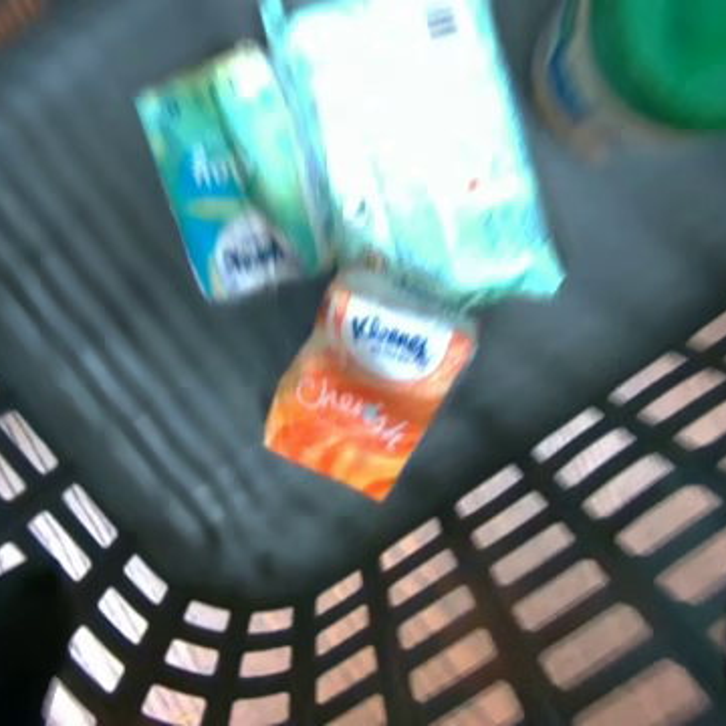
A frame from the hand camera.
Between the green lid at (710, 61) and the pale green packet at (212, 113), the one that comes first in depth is the green lid.
